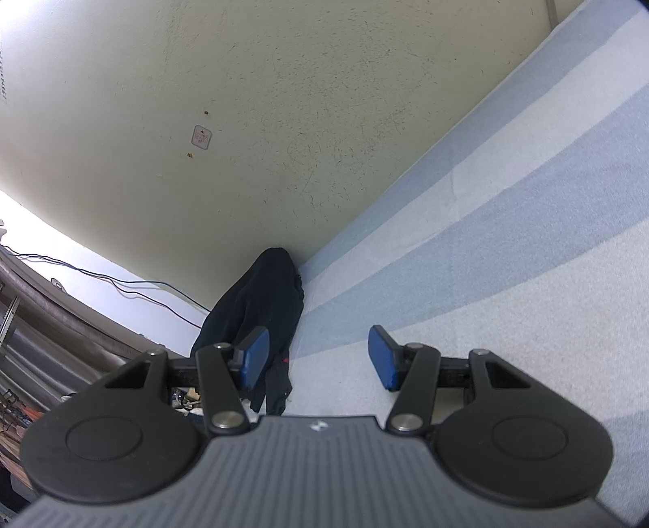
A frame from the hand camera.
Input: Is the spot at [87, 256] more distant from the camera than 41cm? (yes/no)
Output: yes
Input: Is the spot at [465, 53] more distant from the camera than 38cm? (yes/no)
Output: no
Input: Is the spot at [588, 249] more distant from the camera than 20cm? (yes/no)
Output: no
